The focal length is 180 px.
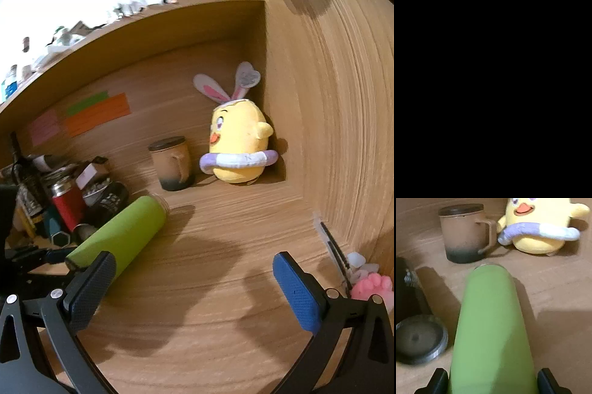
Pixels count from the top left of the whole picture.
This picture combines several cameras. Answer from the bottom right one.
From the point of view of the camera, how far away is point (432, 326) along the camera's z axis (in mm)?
159

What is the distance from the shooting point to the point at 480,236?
0.321 m

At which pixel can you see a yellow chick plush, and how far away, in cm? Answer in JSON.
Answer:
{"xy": [540, 220], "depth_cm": 30.3}

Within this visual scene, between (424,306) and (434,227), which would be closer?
(424,306)

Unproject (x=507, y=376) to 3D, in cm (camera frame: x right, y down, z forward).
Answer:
(0.7, 4.4, 9.0)

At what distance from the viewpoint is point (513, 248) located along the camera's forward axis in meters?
0.413

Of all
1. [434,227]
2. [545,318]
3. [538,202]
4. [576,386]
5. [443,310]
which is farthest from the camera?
[434,227]

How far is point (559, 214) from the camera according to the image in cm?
29.9

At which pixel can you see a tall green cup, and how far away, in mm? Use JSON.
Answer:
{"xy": [491, 337], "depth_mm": 114}

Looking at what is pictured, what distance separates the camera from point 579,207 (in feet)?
0.915

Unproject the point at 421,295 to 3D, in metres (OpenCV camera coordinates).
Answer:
(-0.081, -0.003, 0.187)

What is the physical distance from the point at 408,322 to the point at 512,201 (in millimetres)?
321

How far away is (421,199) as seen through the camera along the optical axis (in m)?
0.314

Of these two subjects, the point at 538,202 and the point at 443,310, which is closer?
the point at 443,310

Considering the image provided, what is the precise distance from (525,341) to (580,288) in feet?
0.657

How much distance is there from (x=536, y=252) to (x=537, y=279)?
0.089 meters

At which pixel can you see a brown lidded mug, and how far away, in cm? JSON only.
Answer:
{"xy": [465, 231], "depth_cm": 31.0}

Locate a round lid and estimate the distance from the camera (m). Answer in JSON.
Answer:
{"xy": [417, 340], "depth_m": 0.159}

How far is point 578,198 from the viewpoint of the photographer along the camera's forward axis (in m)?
0.322

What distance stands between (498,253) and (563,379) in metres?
0.310

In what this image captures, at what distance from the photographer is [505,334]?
0.118 metres
